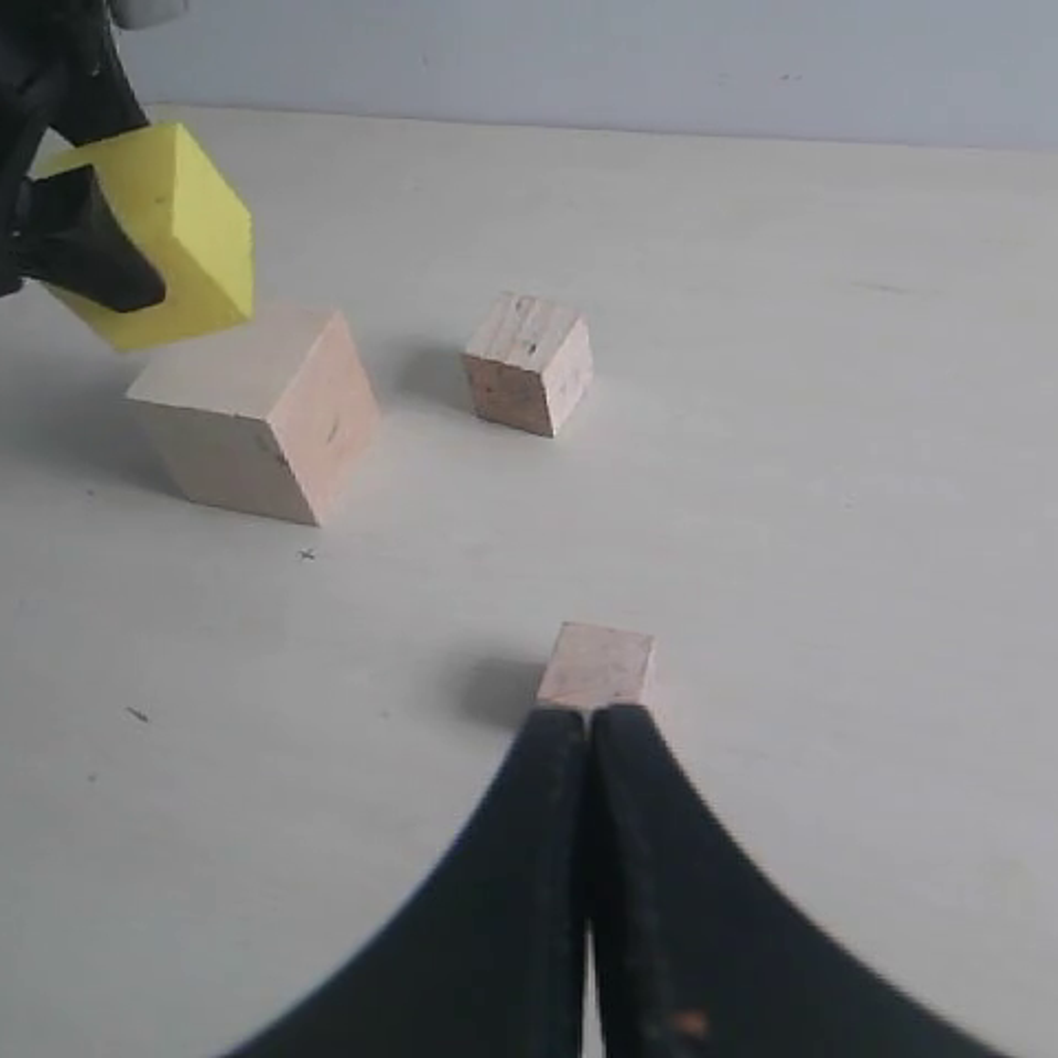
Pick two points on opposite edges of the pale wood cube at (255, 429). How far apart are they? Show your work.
Actual size ≈ 10.8 cm
Edges: (169, 468), (366, 381)
Size in the image = √((366 − 169)² + (468 − 381)²) = 215 px
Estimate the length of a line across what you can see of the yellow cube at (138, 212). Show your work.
Actual size ≈ 7.4 cm
Edges: (120, 136), (171, 341)
Size in the image = √((171 − 120)² + (341 − 136)²) = 211 px
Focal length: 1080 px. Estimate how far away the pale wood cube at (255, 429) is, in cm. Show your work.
Distance = focal length × actual size / size in the image = 1080 × 10.8 / 215 = 54.3 cm
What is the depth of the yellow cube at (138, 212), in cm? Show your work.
Distance = focal length × actual size / size in the image = 1080 × 7.4 / 211 = 37.9 cm
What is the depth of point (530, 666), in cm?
48.6
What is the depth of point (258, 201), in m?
0.750
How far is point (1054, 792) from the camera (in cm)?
42.2
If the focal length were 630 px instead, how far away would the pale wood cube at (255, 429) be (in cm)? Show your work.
Distance = focal length × actual size / size in the image = 630 × 10.8 / 215 = 31.6 cm
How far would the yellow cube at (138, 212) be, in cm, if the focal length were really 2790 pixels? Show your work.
Distance = focal length × actual size / size in the image = 2790 × 7.4 / 211 = 97.8 cm
